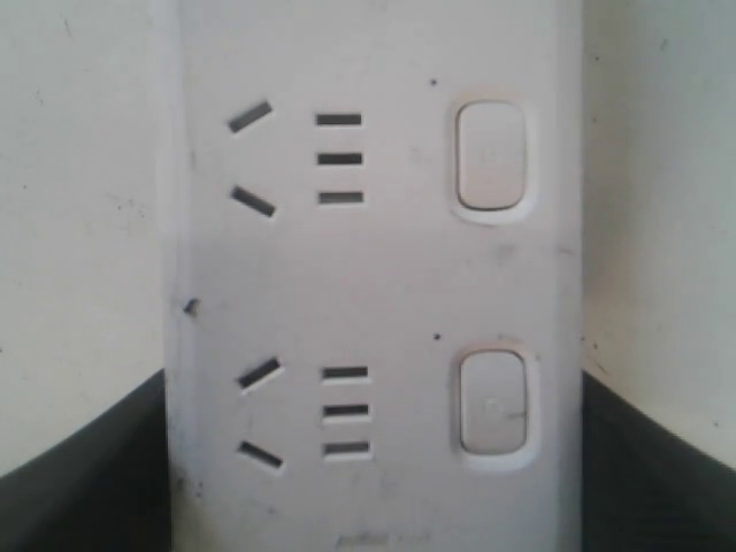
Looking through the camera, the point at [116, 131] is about 159 millimeters away.
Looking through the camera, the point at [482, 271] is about 79 millimeters away.
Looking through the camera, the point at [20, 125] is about 166 millimeters away.
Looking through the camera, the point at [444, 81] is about 77 millimeters away.
